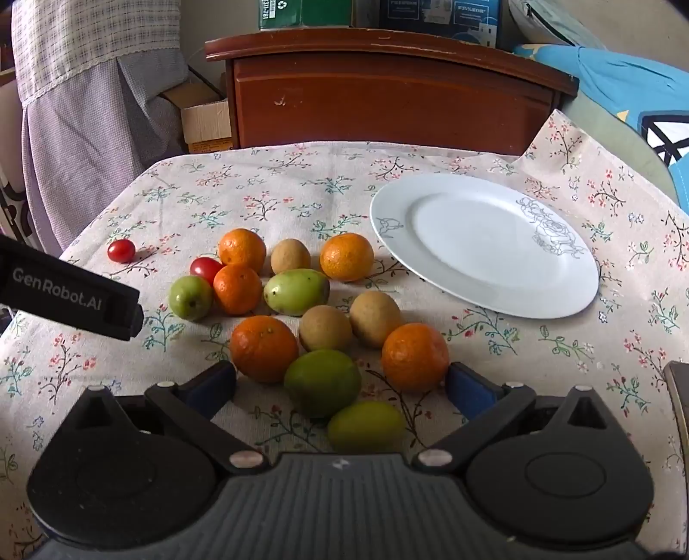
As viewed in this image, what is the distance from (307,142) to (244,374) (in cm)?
34.2

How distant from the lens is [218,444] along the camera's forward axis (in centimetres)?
6.1

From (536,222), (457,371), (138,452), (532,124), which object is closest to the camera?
(138,452)

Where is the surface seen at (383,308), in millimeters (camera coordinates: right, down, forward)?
(22, 9, 159)

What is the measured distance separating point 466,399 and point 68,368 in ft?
0.73

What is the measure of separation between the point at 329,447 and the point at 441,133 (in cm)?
39.8

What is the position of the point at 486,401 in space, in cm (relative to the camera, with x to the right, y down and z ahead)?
(5.0, 3.8, 9.6)

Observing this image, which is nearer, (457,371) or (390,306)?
(457,371)

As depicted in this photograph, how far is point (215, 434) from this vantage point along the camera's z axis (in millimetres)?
64

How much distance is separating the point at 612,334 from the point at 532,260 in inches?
3.59

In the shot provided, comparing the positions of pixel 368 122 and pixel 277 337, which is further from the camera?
pixel 368 122

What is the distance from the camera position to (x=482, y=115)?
0.35m

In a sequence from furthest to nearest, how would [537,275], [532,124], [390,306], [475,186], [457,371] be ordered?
[532,124] > [475,186] > [537,275] > [390,306] > [457,371]

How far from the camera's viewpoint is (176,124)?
480 mm

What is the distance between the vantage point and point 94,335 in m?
0.17

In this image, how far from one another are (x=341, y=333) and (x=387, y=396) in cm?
3.8

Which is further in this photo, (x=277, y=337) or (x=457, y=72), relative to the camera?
(x=457, y=72)

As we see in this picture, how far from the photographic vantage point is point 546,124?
0.31 metres

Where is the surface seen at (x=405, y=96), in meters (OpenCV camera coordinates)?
(0.083, -0.243, 0.345)

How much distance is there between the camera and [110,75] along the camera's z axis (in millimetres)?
342

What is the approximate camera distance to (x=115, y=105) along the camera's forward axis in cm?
37.5

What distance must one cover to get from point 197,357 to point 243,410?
4.5 centimetres

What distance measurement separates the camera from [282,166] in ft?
1.18
